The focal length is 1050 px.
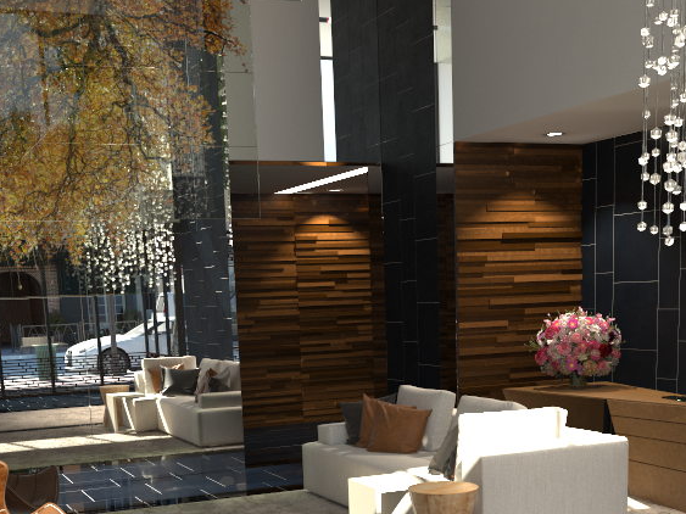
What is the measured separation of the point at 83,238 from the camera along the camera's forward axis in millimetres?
8370

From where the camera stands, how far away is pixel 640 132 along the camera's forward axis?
29.6 ft

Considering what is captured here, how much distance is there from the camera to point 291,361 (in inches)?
516

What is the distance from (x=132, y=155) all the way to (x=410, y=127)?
8.70 feet

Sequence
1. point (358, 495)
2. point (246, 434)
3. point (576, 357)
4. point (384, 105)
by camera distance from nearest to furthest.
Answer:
point (358, 495) → point (576, 357) → point (384, 105) → point (246, 434)

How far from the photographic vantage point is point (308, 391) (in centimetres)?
1320

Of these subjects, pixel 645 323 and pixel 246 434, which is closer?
pixel 645 323

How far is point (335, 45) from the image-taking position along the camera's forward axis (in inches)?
407

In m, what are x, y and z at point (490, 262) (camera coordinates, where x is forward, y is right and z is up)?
(9.34, 1.27, -0.06)

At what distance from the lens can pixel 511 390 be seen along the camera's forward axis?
8.87 metres

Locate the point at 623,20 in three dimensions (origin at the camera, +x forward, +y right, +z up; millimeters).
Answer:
(7257, 1791, 1464)

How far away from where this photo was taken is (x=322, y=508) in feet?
25.3

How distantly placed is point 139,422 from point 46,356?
99 cm

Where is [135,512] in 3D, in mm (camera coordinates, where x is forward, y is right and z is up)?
(7832, -1591, -1920)

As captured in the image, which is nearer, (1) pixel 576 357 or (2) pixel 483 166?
(1) pixel 576 357

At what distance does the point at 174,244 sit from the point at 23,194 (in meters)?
1.71

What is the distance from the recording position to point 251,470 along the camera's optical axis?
962cm

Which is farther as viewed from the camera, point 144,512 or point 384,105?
point 384,105

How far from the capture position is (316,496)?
8199 mm

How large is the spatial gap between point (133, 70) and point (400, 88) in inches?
102

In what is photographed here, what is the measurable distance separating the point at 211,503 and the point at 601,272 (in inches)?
157

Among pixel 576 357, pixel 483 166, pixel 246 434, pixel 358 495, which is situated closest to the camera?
pixel 358 495

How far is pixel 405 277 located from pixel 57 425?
3456 mm
